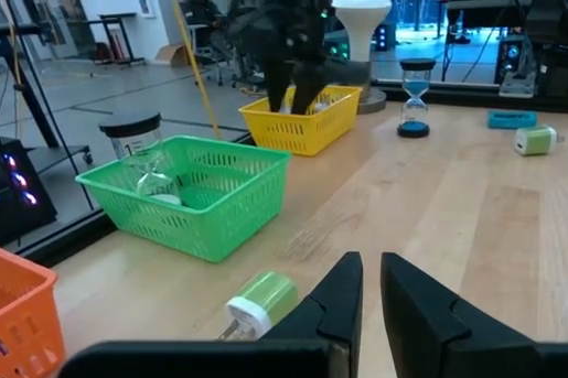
which way to nudge the arm for the green plug @ <260, 300>, left or right
Format: JSON
Answer:
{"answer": "left"}
Give me the range from the camera to the green plug @ <260, 300>. In m, please. Format: JSON
Answer:
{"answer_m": 0.200}
Tell me whether the green plug @ <260, 300> is above or below the gripper axis in the wrist view, and how far. In m, please. Format: JSON Positive means down.
Answer:
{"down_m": 0.065}
